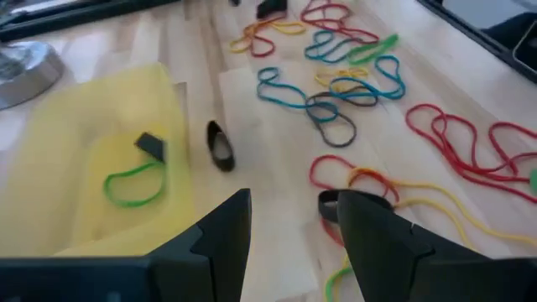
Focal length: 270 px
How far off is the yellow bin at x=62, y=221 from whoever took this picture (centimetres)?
23.9cm

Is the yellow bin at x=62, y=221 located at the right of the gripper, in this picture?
no

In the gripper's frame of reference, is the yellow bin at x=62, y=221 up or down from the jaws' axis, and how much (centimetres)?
8.3cm down

